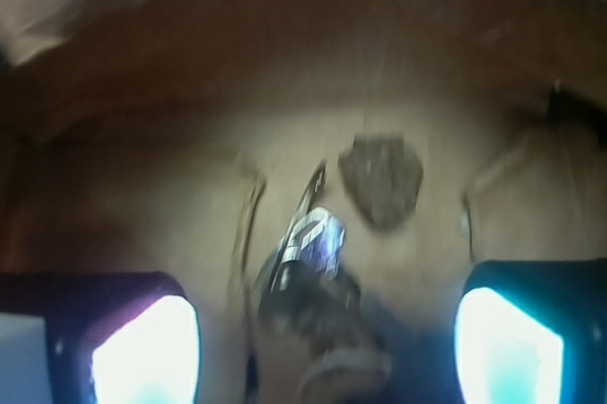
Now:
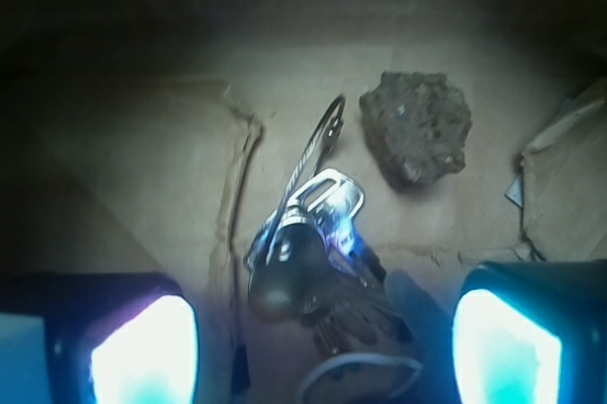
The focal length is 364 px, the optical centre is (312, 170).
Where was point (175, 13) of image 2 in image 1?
[193, 96]
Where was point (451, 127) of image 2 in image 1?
[406, 178]
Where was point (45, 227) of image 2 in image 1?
[95, 267]
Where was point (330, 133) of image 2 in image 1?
[317, 183]
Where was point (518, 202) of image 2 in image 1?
[467, 231]
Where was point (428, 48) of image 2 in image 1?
[391, 113]
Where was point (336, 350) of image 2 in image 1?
[326, 356]
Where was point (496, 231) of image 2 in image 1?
[451, 254]
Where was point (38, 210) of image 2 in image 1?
[89, 253]
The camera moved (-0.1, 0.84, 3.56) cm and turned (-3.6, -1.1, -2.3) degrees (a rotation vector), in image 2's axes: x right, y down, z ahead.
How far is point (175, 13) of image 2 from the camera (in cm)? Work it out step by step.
In image 1: (193, 96)
Lens distortion: small
Corrected for the turn = (193, 96) rotated by (3.6, 1.1, 2.3) degrees = (202, 68)
Shift in y = 68 - 13 = 55 px
Pixels from centre = 68 - 170 = -102 px
Depth = (focal length * move down - pixels from centre * move ahead) / shift = (364 * 0.84 - (-102) * 3.56) / 55 = (305.76 - (-363.12)) / 55 = 668.88 / 55 = 12.2 cm
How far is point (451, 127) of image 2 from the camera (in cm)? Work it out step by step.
In image 1: (406, 178)
Lens distortion: small
Corrected for the turn = (406, 178) rotated by (3.6, 1.1, 2.3) degrees = (414, 159)
Shift in x = 414 - 451 = -37 px
Pixels from centre = 414 - 312 = 102 px
Depth = (focal length * move right - pixels from centre * move ahead) / shift = (364 * (-0.1) - 102 * 3.56) / (-37) = (-36.4 - 363.12) / (-37) = -399.52 / (-37) = 10.8 cm
